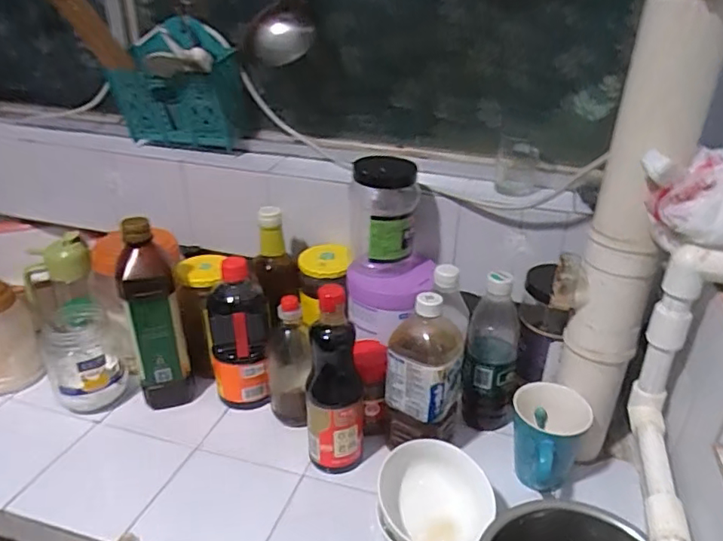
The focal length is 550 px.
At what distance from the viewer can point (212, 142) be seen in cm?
89.6

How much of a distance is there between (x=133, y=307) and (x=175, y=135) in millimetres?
333

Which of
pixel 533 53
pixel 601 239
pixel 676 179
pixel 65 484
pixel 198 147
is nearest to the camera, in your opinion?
pixel 676 179

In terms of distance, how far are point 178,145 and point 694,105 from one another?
73.8cm

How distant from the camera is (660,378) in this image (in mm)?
569

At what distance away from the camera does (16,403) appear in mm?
790

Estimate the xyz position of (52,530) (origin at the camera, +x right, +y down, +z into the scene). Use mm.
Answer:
(-338, 285, 609)

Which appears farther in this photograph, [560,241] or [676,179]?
[560,241]

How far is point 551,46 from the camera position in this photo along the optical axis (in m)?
0.738

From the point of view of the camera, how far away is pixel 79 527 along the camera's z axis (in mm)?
611

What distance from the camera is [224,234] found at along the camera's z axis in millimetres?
933

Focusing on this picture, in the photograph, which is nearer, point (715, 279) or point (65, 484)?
point (715, 279)

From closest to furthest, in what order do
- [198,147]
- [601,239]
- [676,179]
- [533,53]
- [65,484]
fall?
1. [676,179]
2. [601,239]
3. [65,484]
4. [533,53]
5. [198,147]

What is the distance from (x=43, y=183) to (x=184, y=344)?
495 mm

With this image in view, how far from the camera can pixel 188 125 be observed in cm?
87.9

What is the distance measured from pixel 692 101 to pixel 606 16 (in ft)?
0.892

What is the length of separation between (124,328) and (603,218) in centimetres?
64.4

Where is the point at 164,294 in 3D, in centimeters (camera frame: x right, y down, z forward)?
(-24.7, 3.0, 70.3)

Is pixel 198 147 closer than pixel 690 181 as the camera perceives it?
No

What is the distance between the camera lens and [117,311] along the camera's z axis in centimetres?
79.7

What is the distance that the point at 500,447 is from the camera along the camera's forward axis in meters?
0.716

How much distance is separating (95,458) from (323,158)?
20.78 inches

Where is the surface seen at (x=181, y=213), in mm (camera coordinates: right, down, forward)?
(-298, -94, 929)
